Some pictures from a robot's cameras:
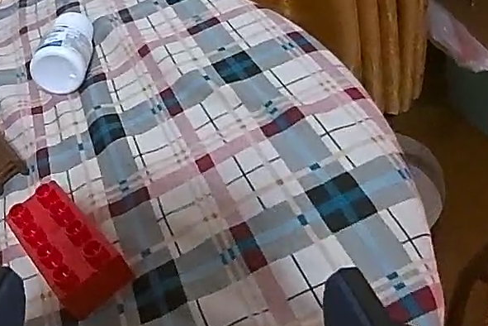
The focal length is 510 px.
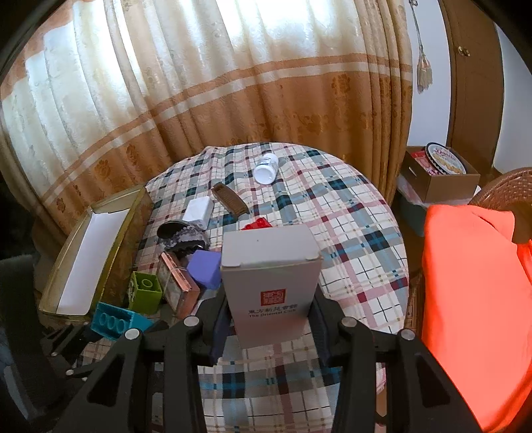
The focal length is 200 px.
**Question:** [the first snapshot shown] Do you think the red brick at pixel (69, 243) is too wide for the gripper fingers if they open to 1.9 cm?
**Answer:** Yes.

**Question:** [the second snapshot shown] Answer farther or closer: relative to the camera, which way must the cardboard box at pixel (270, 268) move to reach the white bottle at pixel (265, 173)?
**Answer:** farther

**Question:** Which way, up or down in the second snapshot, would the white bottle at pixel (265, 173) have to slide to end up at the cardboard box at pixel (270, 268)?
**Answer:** down

